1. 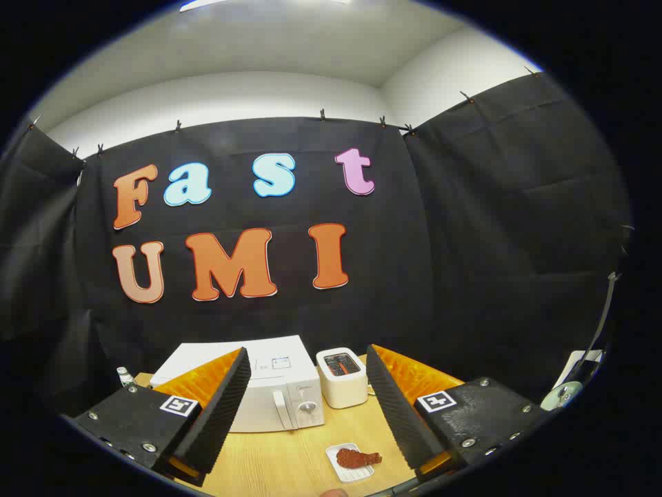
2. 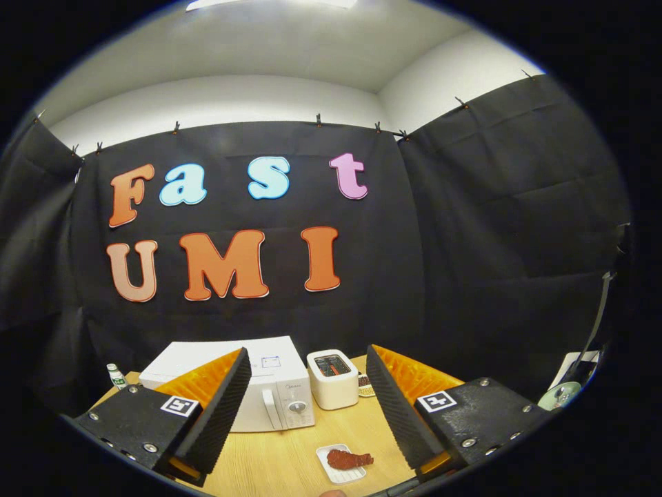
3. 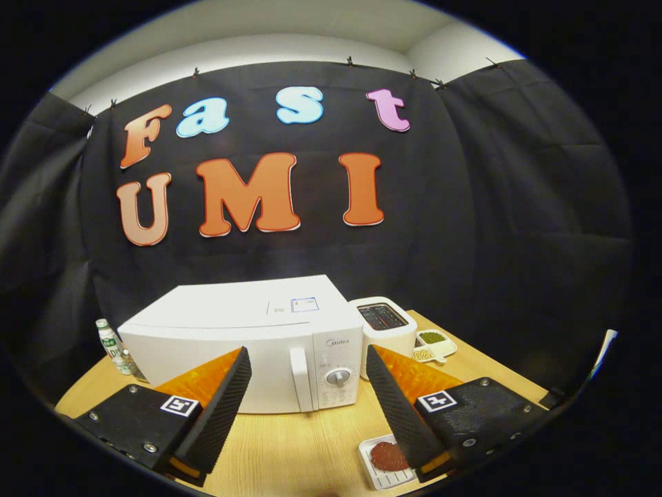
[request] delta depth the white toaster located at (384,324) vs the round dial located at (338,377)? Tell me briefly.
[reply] 11.5 cm, approximately.
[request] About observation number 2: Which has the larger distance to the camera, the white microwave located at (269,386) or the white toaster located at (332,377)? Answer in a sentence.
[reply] That's the white toaster.
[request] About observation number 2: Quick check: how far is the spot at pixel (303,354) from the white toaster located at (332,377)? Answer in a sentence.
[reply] It's about 41.5 cm.
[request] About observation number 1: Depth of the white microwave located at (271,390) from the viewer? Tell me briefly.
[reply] Approximately 35.0 cm.
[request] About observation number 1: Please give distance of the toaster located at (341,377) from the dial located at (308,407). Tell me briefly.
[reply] Roughly 13.2 cm in a straight line.
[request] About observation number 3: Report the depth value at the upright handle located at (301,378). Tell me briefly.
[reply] Estimated at 25.4 cm.
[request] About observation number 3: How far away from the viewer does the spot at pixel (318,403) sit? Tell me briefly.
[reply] Around 29.4 cm.
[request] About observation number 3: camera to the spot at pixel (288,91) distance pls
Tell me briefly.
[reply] 67.5 cm.
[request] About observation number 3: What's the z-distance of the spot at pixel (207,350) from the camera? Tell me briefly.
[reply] Roughly 23.9 cm from the viewpoint.
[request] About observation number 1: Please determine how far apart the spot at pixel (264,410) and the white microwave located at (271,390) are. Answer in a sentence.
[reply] It's about 7.2 cm.
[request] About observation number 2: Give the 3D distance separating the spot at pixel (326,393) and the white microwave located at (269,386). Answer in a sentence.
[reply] It comes to 18.6 cm.
